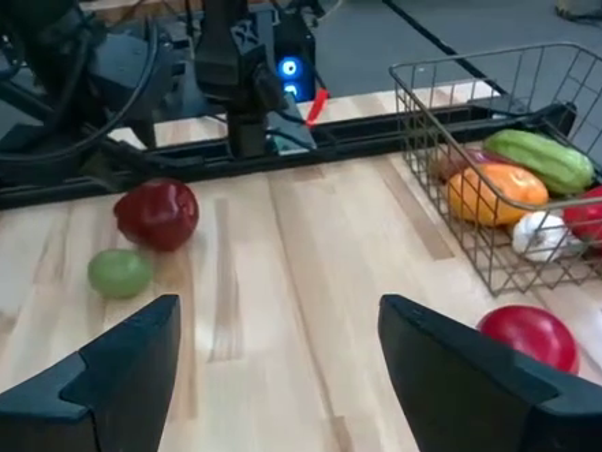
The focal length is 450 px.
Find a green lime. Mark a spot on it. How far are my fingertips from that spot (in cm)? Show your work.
Where the fingertips would meet: at (291, 318), depth ~ 10.9 cm
Green lime: at (119, 268), depth ~ 42.1 cm
Forward = object depth - fingertip depth = 42.1 - 10.9 = 31.2 cm
Right of the fingertips ~ -13.3 cm
Down from the fingertips ~ 0.6 cm
Total distance = sqrt(forward**2 + right**2 + down**2) = sqrt(31.2**2 + (-13.3)**2 + 0.6**2) = 33.9 cm
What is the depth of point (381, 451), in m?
0.311
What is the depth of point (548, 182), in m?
0.478
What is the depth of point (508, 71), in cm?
259.3
